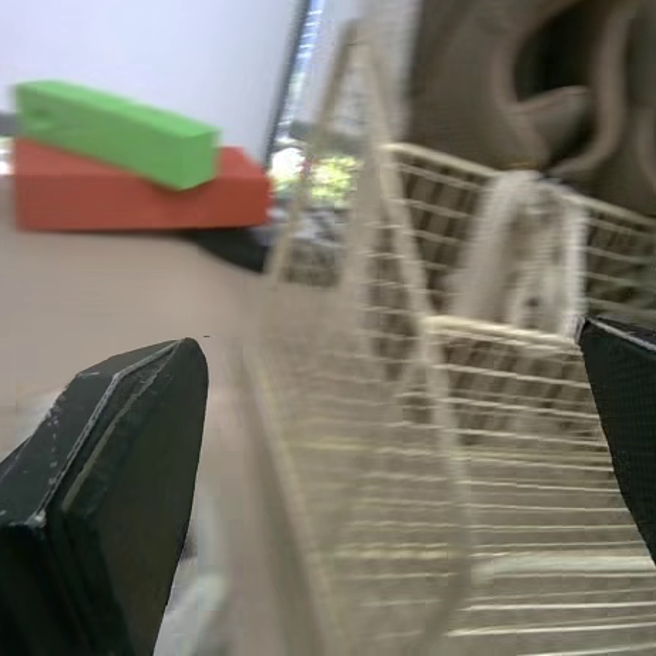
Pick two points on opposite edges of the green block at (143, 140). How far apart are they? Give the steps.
Physical size: about 17.9 cm
Opposite edges: (16, 96), (215, 165)
Size in the image = sqrt((215 - 16)^2 + (165 - 96)^2) = 211 px
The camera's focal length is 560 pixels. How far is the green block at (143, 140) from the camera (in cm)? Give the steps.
Distance from the camera = focal length * physical size / size in the image = 560 * 17.9 / 211 = 47.5 cm
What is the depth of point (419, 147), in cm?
22.9
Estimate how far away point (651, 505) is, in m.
0.076
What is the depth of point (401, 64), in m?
0.227
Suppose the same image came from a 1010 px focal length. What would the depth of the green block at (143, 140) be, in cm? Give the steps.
Distance from the camera = focal length * physical size / size in the image = 1010 * 17.9 / 211 = 85.7 cm
